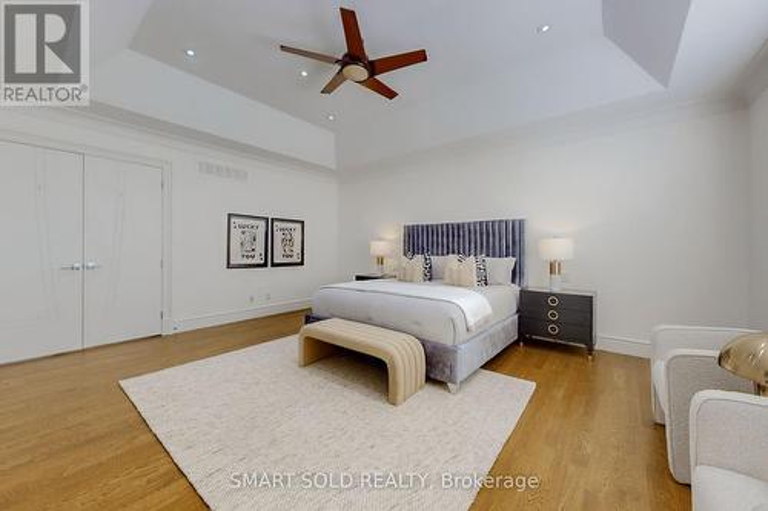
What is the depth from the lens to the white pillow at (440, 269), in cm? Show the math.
Edges: (439, 255), (438, 280)
Actual span parallel to the image plane ≈ 37.9 cm
Span in pixels = √((439 − 438)² + (280 − 255)²) = 25 px
Focal length ≈ 300 px
Distance from the camera = focal length × actual span ÷ span in pixels = 300 × 37.9 ÷ 25 = 454.8 cm
